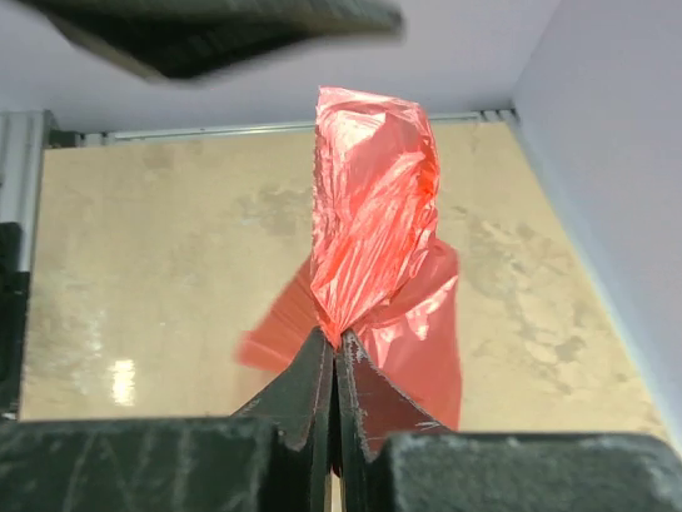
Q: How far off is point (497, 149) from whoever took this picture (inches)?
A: 31.1 in
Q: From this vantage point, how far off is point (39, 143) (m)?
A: 0.671 m
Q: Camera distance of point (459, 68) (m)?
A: 0.797 m
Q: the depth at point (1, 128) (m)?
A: 0.676 m
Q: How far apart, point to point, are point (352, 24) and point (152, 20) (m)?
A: 0.057 m
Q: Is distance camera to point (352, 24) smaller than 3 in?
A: Nope
